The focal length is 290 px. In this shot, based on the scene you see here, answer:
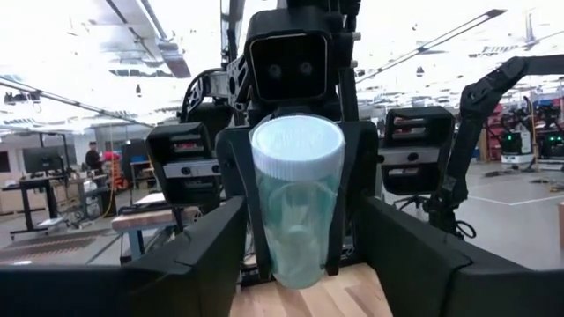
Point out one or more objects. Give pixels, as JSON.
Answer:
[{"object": "white cap", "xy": [296, 144]}]

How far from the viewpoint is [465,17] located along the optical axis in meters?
4.198

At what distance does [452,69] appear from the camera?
4.837 meters

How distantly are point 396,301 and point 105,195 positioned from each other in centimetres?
578.0

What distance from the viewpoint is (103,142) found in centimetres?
490.3

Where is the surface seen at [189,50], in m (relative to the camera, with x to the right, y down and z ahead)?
(-1.501, -1.748, 4.501)

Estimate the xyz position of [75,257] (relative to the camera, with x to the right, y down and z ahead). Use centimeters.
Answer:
(-239.3, 111.1, 324.1)

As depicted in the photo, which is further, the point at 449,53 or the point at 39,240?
the point at 449,53

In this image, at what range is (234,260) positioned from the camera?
0.087 meters

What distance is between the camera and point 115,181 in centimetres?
487.7

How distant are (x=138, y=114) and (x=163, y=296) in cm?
562.4

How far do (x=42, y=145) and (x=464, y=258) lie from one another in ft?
20.487

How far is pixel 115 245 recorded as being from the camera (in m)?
3.527

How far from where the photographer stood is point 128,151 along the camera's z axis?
493.3 centimetres

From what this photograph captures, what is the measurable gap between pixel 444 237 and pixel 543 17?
5.891m

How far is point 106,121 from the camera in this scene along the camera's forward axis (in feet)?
16.191
